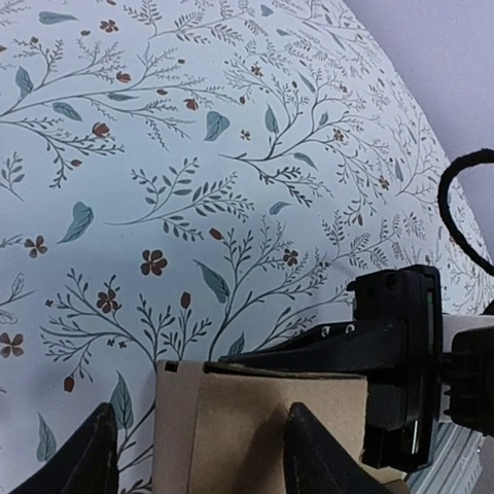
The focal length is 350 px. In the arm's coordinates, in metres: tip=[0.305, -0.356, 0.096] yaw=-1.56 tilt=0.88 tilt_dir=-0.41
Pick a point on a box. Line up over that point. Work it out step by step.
Box: at (220, 414)
Spot straight below the gripper: (202, 423)
Gap right in the picture ≈ 0.005 m
Gap up in the picture ≈ 0.003 m
Picture right, in the arm's axes = (cos(yaw), sin(yaw)) = (cos(-1.56), sin(-1.56)) = (0.011, -1.000)
Picture up, in the arm's axes = (-sin(yaw), cos(yaw)) = (1.000, 0.011)
Move = gap right · picture right + gap up · picture up = 0.005 · (0.011, -1.000) + 0.003 · (1.000, 0.011) = (0.003, -0.005) m
Target = tip + move = (0.305, -0.356) + (0.003, -0.005) = (0.308, -0.361) m
Distance to move = √(0.003² + (-0.005)²) = 0.006 m
Lined up before the move (within 0.02 m)? 0.006 < 0.02, so yes
